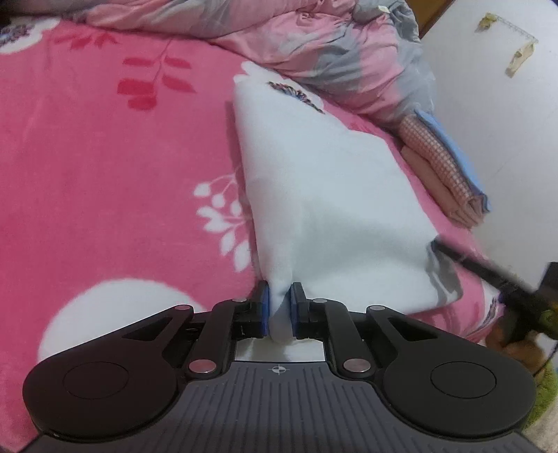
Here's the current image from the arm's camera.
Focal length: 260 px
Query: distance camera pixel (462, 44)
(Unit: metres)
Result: 1.211
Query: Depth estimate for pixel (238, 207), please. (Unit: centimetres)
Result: 19.1
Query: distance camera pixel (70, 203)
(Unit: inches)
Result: 4.6
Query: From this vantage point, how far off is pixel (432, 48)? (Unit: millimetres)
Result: 1469
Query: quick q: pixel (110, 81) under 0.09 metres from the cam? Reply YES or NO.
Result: NO.
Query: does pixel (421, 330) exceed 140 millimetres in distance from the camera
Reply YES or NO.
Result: NO.
